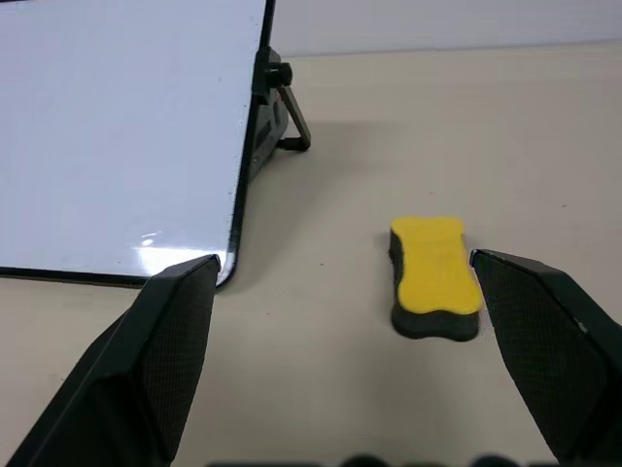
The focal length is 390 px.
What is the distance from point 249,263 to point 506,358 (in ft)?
0.496

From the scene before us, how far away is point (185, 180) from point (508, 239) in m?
0.186

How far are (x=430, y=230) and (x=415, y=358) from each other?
0.230 ft

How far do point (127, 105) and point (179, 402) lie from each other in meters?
0.210

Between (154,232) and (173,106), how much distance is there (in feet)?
0.254

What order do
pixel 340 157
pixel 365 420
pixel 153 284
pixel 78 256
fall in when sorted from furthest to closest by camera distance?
pixel 340 157
pixel 78 256
pixel 365 420
pixel 153 284

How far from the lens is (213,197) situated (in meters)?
0.205

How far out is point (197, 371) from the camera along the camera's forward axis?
0.086m

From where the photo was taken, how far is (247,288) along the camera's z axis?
0.205 m

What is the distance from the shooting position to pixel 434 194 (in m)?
0.257

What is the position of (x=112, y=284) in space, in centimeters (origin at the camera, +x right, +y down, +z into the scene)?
(-10.6, 2.8, 20.8)

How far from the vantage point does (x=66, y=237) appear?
212 millimetres

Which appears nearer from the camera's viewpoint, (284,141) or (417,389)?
(417,389)

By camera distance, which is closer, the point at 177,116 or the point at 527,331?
the point at 527,331

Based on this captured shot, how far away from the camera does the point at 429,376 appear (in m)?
0.163

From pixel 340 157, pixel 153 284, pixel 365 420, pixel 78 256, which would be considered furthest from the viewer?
pixel 340 157

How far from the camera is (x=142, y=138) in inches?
8.80

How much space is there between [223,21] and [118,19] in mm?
75

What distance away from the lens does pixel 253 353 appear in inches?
6.99

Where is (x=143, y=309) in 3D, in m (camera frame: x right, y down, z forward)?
(-0.029, 0.014, 0.069)

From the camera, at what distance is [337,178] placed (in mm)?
274

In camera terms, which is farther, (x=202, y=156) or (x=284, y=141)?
(x=284, y=141)

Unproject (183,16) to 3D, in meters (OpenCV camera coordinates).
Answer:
(-0.080, -0.141, 0.246)
